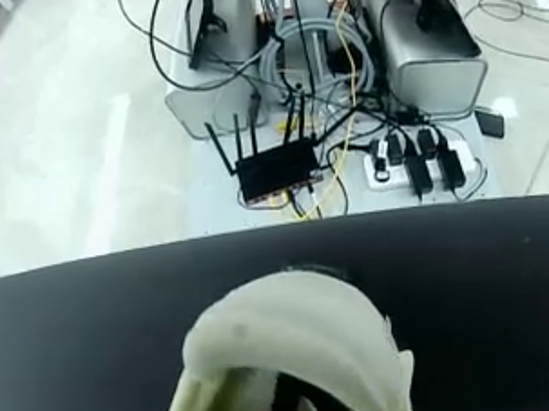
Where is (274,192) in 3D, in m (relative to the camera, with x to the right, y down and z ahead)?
(0.000, -0.032, 0.943)

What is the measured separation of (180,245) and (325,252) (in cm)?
8.4

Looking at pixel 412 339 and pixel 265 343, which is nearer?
pixel 265 343

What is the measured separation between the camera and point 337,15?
2.826 ft

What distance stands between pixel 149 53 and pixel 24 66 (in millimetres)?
1161

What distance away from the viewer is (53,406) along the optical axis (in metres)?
0.20

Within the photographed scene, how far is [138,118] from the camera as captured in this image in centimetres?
141.0

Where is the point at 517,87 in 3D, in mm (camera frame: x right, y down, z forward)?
(791, -442, 1062)

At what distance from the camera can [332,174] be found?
930mm

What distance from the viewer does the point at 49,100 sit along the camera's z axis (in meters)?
1.69

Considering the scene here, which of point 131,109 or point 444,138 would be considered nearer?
point 444,138

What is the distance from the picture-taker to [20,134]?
5.418 feet

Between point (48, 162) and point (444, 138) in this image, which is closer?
point (444, 138)

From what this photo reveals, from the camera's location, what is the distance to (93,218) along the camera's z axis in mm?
1268

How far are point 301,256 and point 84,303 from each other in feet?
0.47

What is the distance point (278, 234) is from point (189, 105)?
0.77 meters

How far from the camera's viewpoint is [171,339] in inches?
7.69
